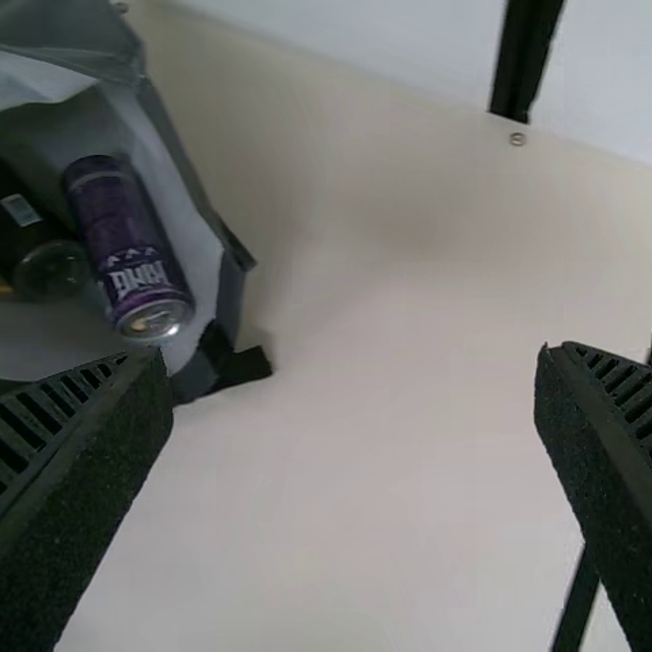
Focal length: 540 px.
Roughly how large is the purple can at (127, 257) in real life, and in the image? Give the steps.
True size ≈ 16.9 cm
Edges: (83, 157), (164, 338)
Apparent size = √((164 − 83)² + (338 − 157)²) = 198 px
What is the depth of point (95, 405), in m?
0.092
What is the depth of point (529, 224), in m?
0.453
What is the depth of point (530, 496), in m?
0.383
